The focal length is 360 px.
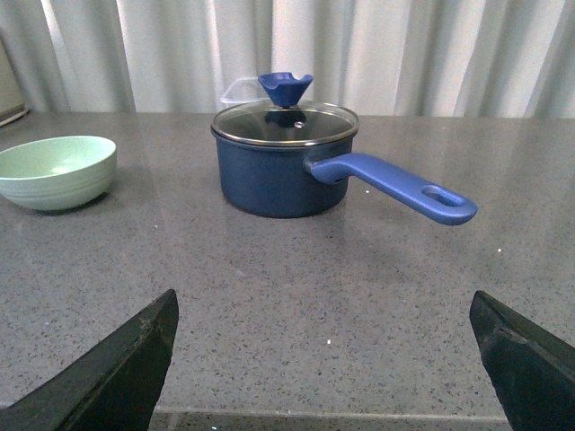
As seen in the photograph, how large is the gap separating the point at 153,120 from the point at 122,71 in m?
0.148

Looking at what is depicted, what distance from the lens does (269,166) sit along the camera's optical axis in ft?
1.184

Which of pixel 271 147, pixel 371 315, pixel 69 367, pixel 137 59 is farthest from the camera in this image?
pixel 137 59

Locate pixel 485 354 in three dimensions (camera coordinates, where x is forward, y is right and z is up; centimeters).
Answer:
(9.3, 5.2, -3.5)

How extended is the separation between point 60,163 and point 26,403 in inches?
19.20

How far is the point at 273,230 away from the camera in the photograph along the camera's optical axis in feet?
1.236

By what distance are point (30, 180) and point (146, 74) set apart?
48.6cm

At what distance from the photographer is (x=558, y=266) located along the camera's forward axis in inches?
12.86

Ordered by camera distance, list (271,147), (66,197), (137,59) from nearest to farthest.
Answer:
(271,147) < (66,197) < (137,59)

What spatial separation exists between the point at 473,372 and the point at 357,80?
2.117ft

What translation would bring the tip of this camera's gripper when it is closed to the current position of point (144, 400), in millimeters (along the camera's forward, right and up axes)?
(-19, -41, -19)

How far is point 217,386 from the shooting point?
0.222 m

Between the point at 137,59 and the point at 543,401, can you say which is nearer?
the point at 543,401

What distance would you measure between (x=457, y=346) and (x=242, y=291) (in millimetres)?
167

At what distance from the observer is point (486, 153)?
1.915ft

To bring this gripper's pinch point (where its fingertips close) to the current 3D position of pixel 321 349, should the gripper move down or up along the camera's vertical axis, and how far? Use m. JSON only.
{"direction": "down", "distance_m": 0.067}

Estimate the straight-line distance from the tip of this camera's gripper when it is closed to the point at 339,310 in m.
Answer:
0.187

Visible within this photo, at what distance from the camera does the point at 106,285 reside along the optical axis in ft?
0.992

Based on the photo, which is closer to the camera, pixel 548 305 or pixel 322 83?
pixel 548 305

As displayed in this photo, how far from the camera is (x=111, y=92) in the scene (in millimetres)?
785

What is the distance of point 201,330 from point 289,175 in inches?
6.92

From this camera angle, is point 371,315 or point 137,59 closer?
point 371,315

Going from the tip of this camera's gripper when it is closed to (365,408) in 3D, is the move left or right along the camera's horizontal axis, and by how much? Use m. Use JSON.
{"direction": "right", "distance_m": 0.038}

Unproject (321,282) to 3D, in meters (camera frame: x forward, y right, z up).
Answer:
(0.306, 0.028, -0.053)

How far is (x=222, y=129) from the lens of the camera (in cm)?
38.2

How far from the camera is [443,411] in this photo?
0.684 feet

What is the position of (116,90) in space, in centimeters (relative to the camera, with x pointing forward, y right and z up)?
(78.9, -38.1, 28.8)
